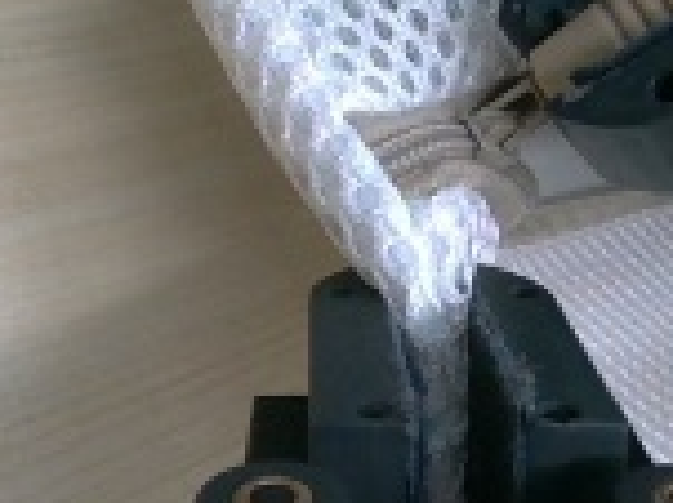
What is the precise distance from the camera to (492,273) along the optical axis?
0.332 feet

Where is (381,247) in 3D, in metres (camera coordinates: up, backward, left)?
(0.000, -0.097, -0.004)

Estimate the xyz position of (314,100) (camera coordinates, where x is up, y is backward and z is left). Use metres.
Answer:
(0.015, -0.100, 0.002)

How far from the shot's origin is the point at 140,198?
0.14 meters

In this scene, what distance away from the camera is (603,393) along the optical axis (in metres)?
0.08

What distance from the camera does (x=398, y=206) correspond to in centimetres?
9.8

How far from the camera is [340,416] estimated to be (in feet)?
0.25

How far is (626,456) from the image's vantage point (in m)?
0.07

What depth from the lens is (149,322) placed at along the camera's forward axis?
0.14 m

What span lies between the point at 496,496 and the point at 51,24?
0.10 meters

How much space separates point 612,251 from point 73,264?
104 mm

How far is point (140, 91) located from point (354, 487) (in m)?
0.09

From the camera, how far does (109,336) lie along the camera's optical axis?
132 mm

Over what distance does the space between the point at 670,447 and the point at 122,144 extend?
4.58 inches

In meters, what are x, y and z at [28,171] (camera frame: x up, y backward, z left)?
(0.011, -0.135, 0.043)

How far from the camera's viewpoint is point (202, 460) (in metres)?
0.13

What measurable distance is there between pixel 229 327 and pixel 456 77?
50 millimetres

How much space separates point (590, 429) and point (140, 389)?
0.07 metres
